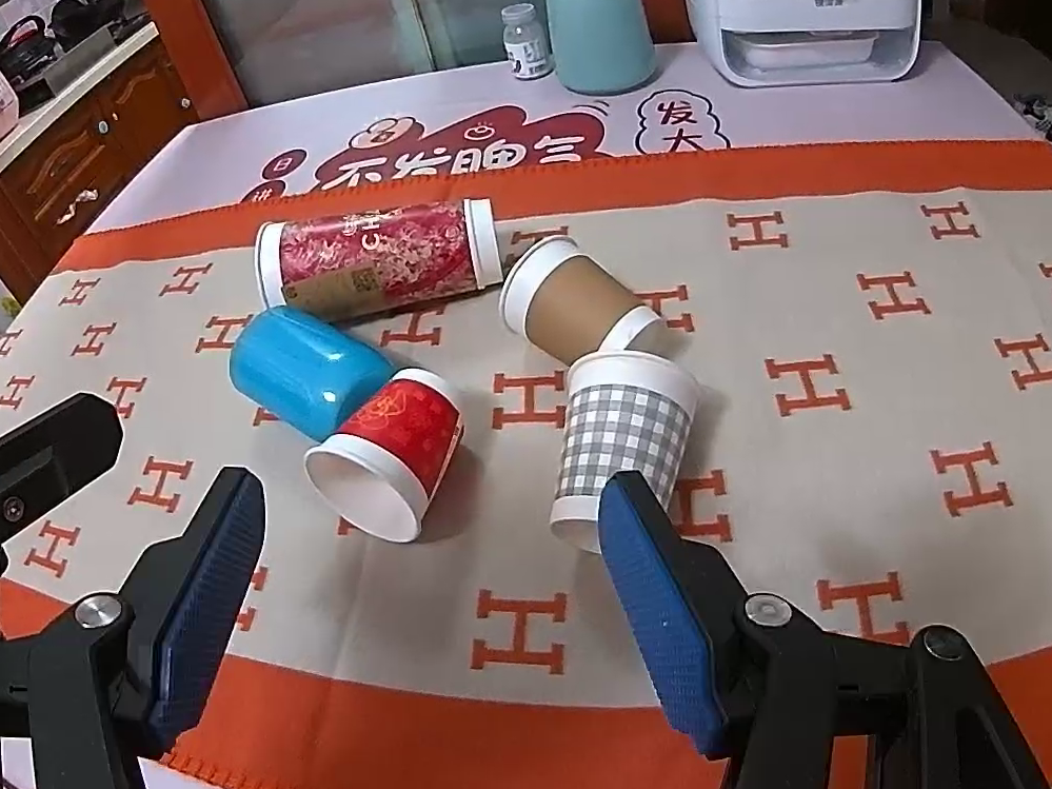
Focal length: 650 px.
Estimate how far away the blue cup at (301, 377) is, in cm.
42.3
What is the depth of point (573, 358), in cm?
37.7
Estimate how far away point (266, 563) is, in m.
0.366
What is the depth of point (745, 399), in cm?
35.4
